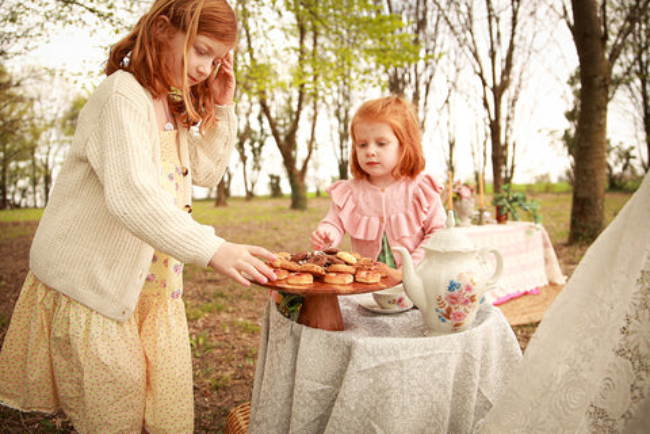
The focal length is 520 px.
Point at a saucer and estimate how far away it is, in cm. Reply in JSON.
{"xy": [378, 308], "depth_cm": 125.9}
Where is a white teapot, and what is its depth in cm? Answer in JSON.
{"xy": [448, 278], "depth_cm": 104.3}
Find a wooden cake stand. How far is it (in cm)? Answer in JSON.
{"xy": [328, 299], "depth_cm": 107.9}
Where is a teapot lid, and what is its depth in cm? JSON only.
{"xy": [450, 238], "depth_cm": 107.0}
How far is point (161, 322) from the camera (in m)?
1.216
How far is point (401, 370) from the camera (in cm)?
94.9
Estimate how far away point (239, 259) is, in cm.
92.7
